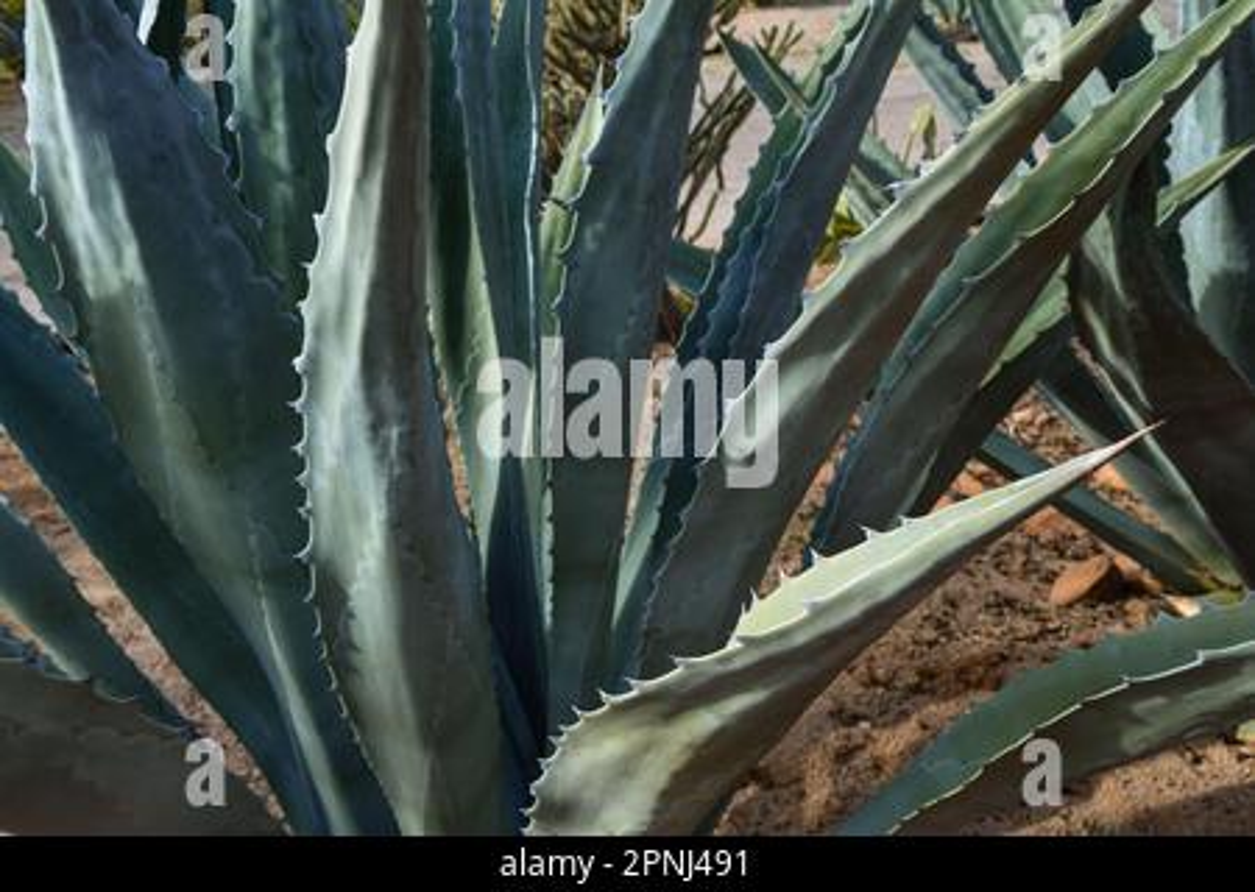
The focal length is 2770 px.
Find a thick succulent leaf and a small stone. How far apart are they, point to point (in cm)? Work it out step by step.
Thick succulent leaf: pixel (759, 678), depth ≈ 193.7 cm
Small stone: pixel (1089, 583), depth ≈ 315.3 cm
Offset across the image ≈ 43.2 cm
Depth offset = 315.3 − 193.7 = 121.6 cm
Total distance = √(offset across the image² + depth offset²) = √(43.2² + 121.6²) = 129.0 cm
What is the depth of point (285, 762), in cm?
231.8
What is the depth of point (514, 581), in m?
2.305
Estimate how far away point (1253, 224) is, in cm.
286.5
